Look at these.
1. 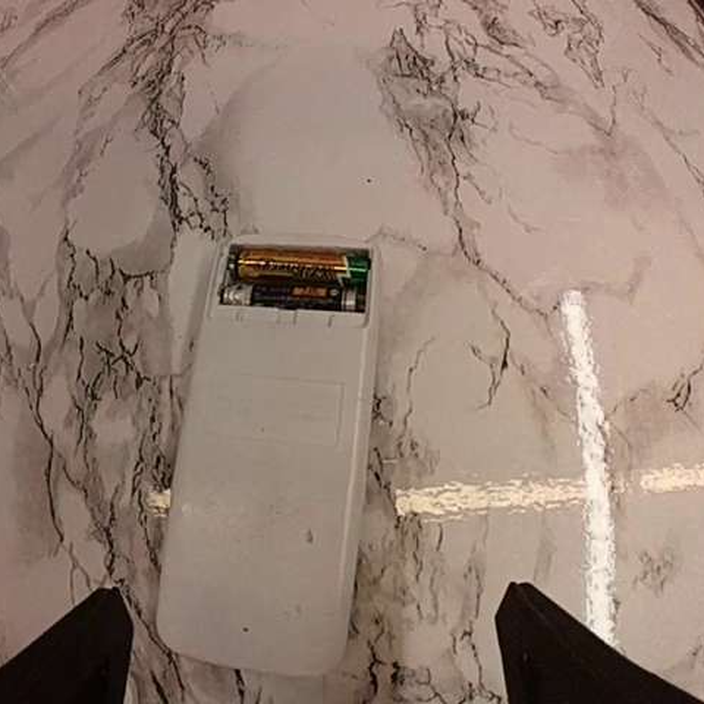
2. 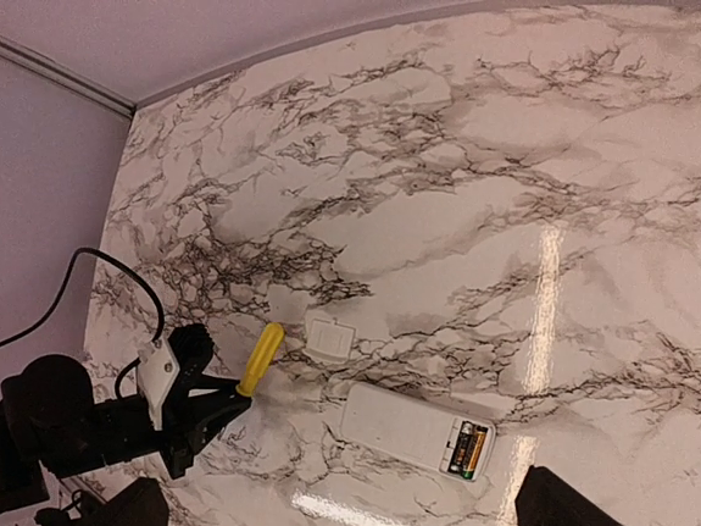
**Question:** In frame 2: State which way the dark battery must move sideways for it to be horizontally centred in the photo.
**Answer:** Left

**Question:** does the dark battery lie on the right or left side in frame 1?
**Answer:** Left

